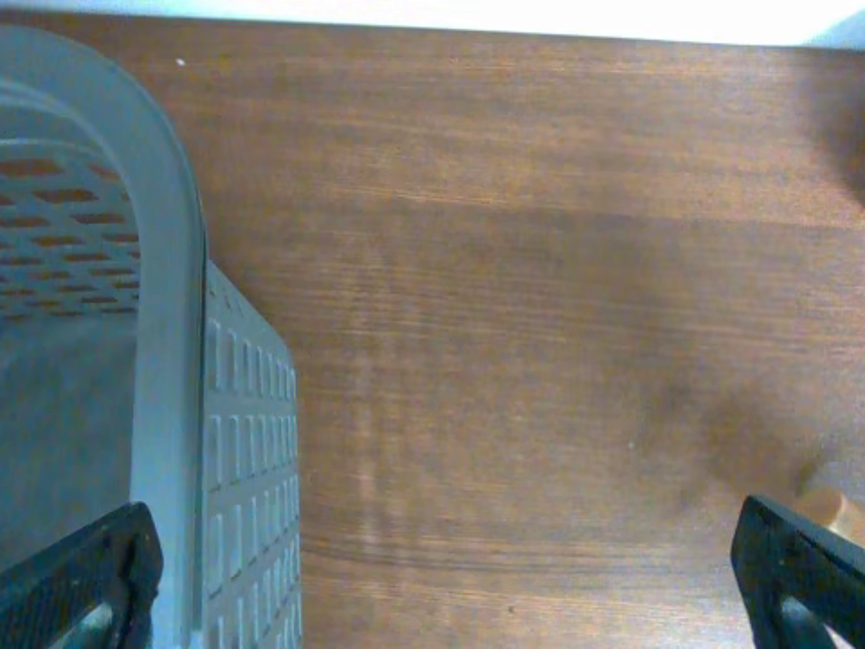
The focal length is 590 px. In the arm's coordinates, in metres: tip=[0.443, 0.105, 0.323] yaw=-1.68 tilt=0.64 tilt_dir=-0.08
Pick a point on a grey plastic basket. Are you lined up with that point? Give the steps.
Grey plastic basket: at (85, 377)
Where the gripper would land if lowered straight down: (459, 459)
Gap right in the image ~ -0.278 m
Gap up in the image ~ 0.055 m
Image right, in the arm's axes = (cos(yaw), sin(yaw)) = (cos(-1.68), sin(-1.68)) = (-0.109, -0.994)
Image up, in the arm's axes = (-sin(yaw), cos(yaw)) = (0.994, -0.109)
Move = gap right * image right + gap up * image up = -0.278 * (-0.109, -0.994) + 0.055 * (0.994, -0.109) = (0.085, 0.270) m
Goal = tip + move = (0.443, 0.105) + (0.085, 0.270) = (0.528, 0.375) m
Length of the move = sqrt(0.085**2 + 0.270**2) = 0.283 m
Lined up (within 0.02 m)? 0.283 >= 0.02, so no
